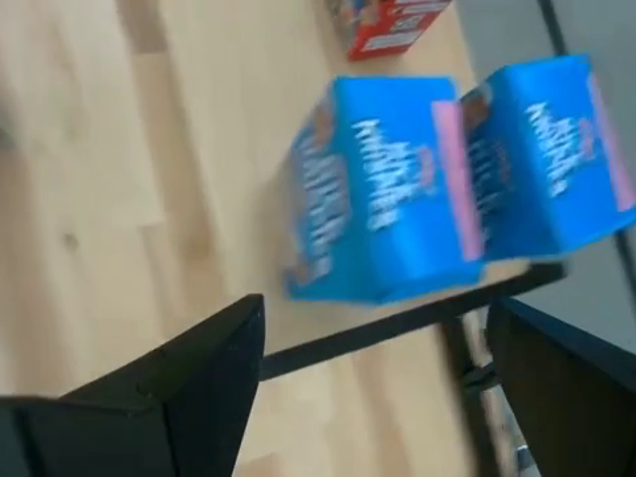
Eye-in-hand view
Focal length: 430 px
- Shift needed to aim at the red box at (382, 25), excluding any forward motion?
- 1.3 centimeters to the right and 8.5 centimeters up
- Along the approach vector, what's the offset from the TCP to the red box?
- 16.9 centimeters
